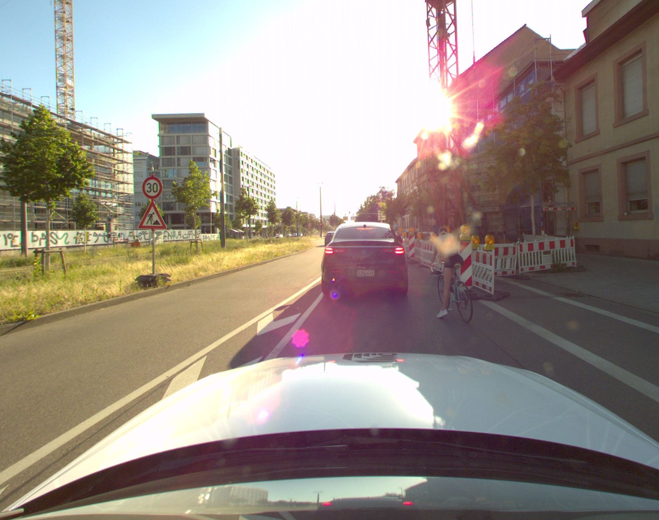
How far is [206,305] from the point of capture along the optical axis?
7.33 metres

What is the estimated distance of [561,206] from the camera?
14958 millimetres

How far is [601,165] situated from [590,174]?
918 mm

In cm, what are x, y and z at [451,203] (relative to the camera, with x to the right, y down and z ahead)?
(623, -279, 1597)

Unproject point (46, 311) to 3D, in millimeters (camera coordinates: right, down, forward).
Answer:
(-4916, 854, 6599)

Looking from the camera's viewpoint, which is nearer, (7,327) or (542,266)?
(7,327)

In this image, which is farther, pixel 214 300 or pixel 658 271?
pixel 658 271

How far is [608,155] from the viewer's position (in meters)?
11.7

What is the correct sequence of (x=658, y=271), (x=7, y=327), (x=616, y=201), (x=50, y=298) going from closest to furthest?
(x=7, y=327), (x=50, y=298), (x=658, y=271), (x=616, y=201)

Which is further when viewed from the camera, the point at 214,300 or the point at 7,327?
the point at 214,300

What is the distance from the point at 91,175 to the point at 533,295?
47.1 feet

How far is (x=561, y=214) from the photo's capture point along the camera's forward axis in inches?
593

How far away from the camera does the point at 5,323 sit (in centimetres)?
596

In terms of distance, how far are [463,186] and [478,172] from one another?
199 cm

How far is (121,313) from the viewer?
22.4ft

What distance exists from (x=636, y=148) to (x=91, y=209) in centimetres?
4055

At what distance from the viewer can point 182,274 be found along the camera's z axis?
37.8 feet

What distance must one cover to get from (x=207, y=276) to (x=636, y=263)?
13.8 meters

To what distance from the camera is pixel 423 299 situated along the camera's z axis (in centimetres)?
723

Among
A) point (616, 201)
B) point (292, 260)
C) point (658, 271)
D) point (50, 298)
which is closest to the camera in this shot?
point (50, 298)

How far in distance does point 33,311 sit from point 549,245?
41.2ft

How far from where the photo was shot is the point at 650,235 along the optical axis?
10.2 m

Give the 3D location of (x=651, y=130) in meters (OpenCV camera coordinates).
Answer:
(10.94, -4.31, 9.72)
